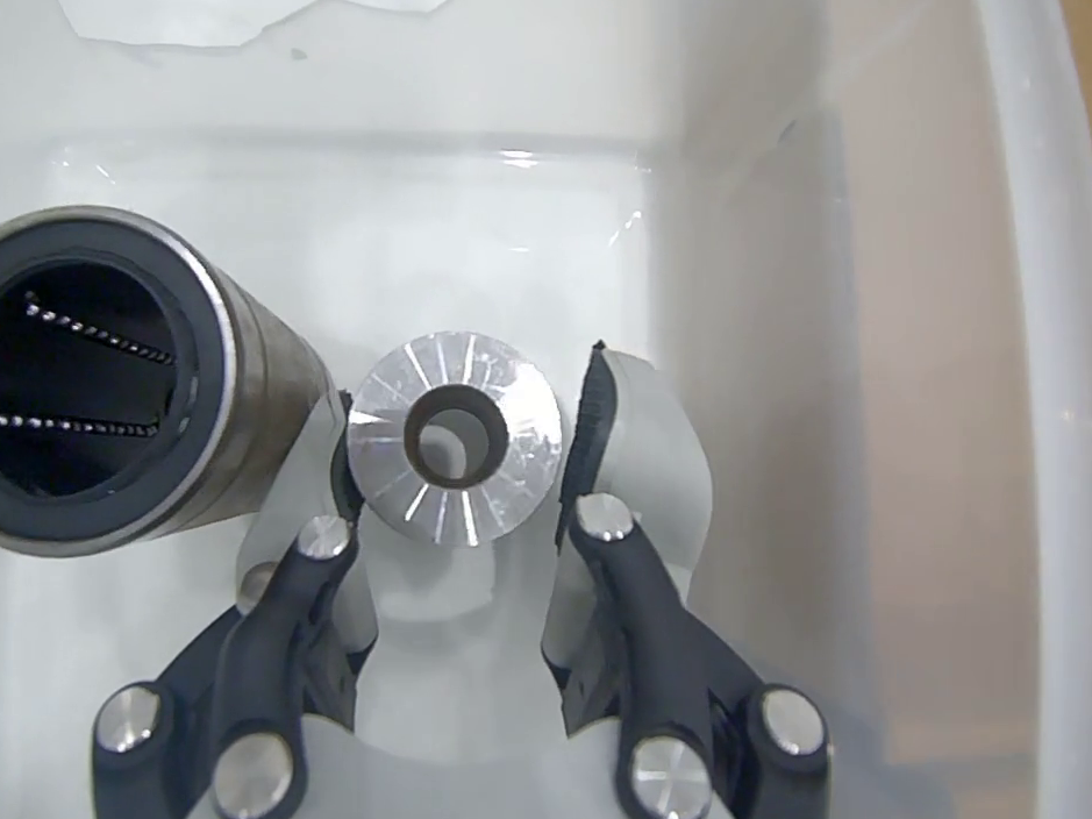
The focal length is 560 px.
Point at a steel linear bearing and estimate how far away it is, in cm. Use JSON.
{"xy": [227, 410], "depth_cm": 8.1}
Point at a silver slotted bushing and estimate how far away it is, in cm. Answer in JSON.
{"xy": [506, 485], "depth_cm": 9.7}
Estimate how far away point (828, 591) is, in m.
0.090
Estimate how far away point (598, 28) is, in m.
0.117
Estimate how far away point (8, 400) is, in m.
0.084
